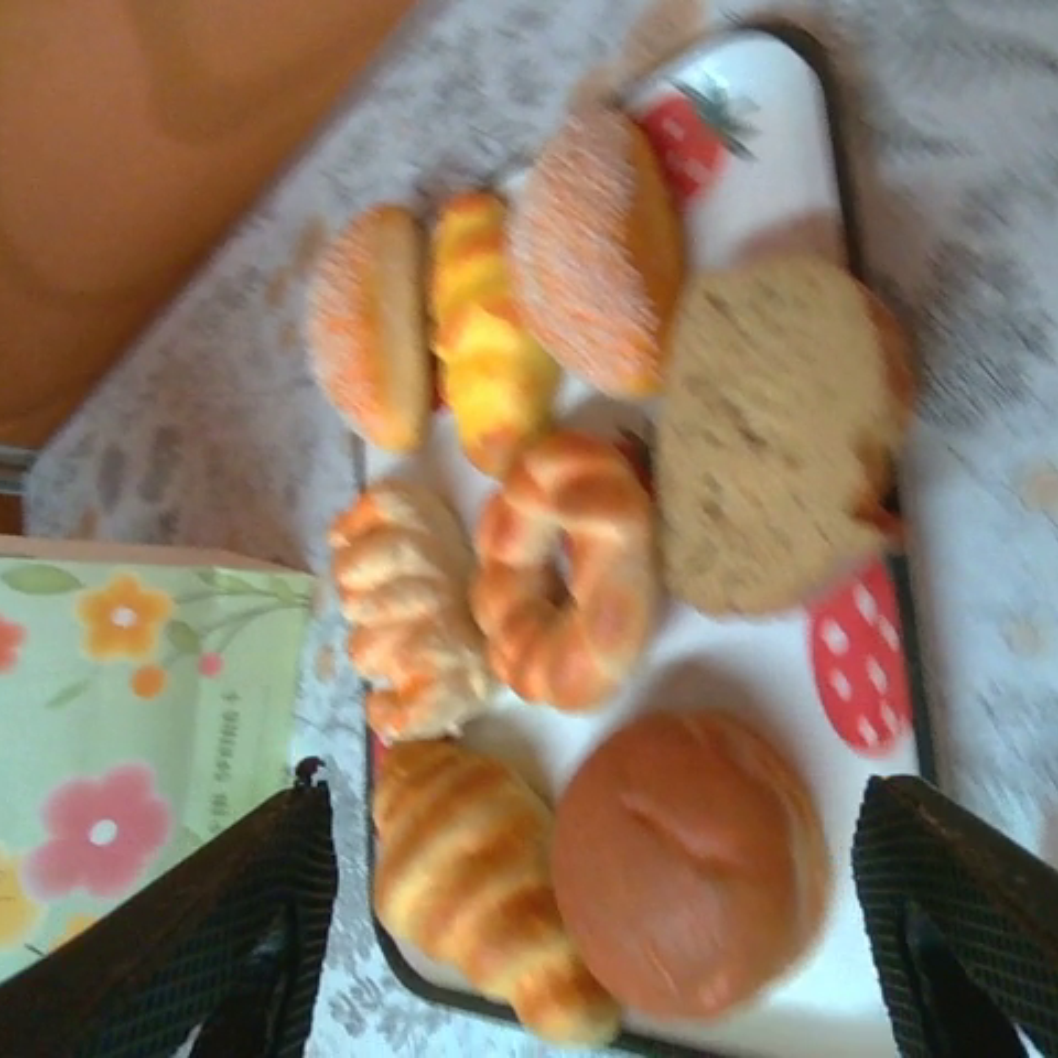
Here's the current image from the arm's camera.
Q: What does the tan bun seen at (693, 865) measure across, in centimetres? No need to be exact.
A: about 9 cm
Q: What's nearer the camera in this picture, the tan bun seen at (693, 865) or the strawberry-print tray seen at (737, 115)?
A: the tan bun
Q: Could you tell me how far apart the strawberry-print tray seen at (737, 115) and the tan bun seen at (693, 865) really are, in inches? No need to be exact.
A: about 10 in
